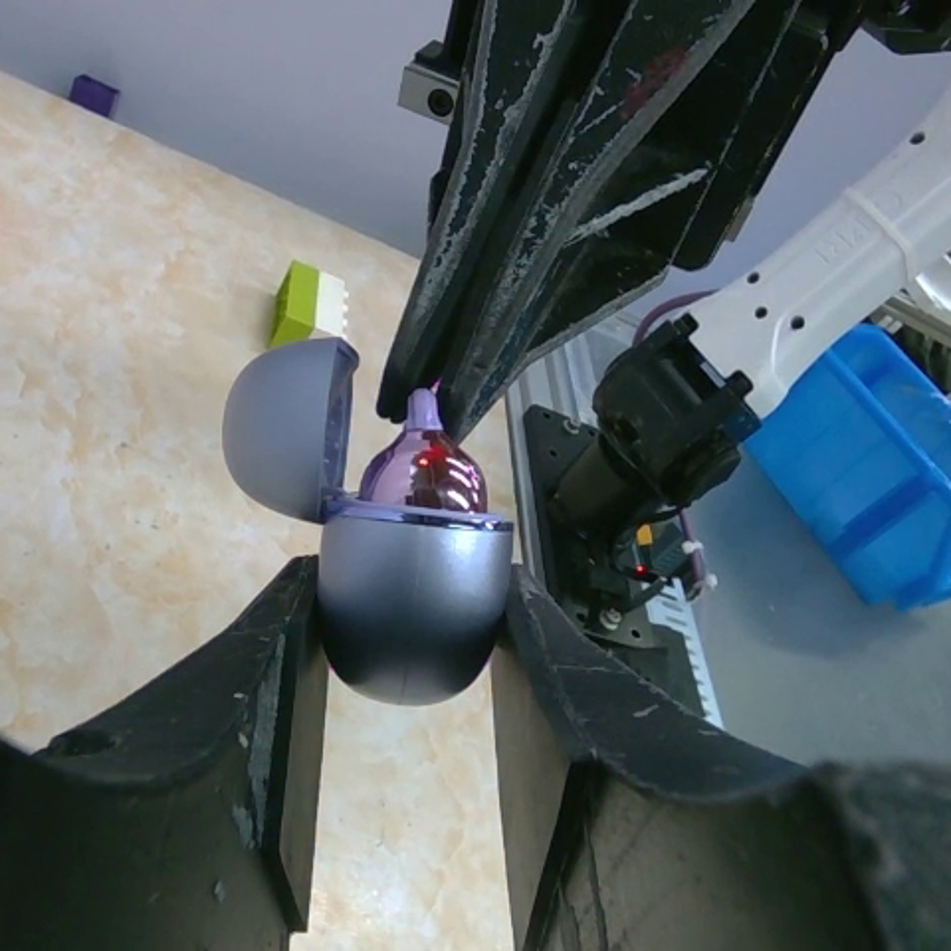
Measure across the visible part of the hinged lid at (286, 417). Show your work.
Physical span ≈ 2.4 cm
Edges: (277, 512), (295, 341)
Apparent span = √((295 - 277)² + (512 - 341)²) = 172 px
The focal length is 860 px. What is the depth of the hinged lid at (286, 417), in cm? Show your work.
Distance from the camera = focal length · physical span / apparent span = 860 · 2.4 / 172 = 12.0 cm
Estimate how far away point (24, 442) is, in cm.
41.8
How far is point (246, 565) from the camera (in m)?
0.434
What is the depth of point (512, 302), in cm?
12.6
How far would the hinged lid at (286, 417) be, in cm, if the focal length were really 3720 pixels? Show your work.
Distance from the camera = focal length · physical span / apparent span = 3720 · 2.4 / 172 = 51.9 cm
